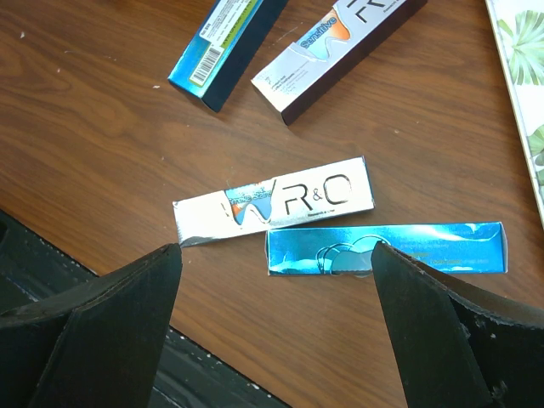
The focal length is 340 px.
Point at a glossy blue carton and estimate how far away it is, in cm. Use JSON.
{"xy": [454, 248], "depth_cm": 25.7}
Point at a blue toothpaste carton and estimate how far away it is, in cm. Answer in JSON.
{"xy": [210, 67], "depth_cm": 33.3}
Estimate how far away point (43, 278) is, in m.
0.396
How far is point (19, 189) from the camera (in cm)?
42.4
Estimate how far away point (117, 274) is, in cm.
10.5
